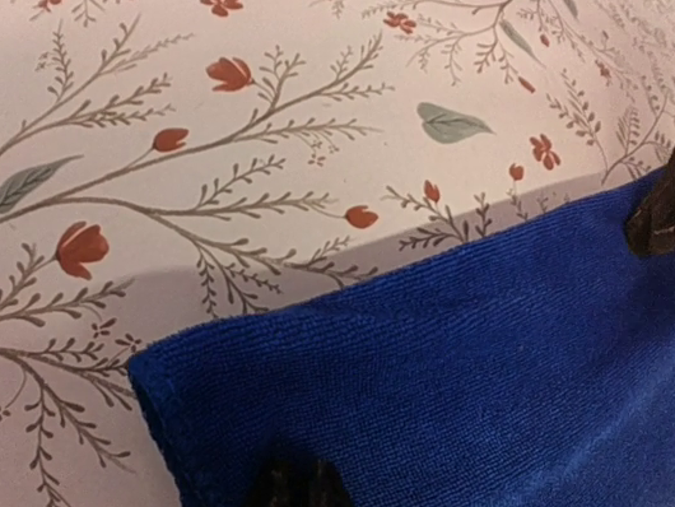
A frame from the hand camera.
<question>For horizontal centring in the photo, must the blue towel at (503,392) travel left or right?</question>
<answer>Left</answer>
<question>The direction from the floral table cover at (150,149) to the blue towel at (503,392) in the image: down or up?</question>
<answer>Down</answer>
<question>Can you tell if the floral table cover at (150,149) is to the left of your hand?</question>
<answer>Yes</answer>
